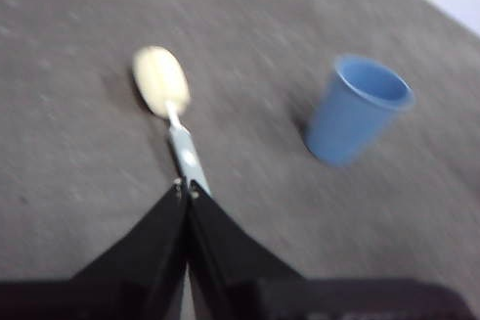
Measured along the approach axis, the fingertips are short of the brush handle at [186, 149] by 0.28 m.
Measured from the fingertips, the cup at [355, 110] is 0.36 m away.
